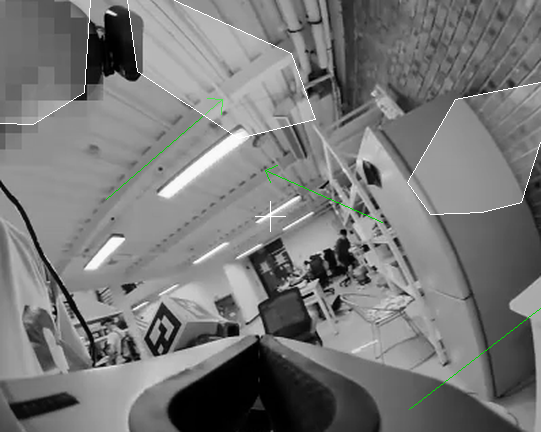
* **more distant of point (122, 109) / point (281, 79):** Point (281, 79).
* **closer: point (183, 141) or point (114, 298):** Point (183, 141).
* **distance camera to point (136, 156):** 220 cm.
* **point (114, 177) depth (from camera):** 226 cm.
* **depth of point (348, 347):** 207 cm.
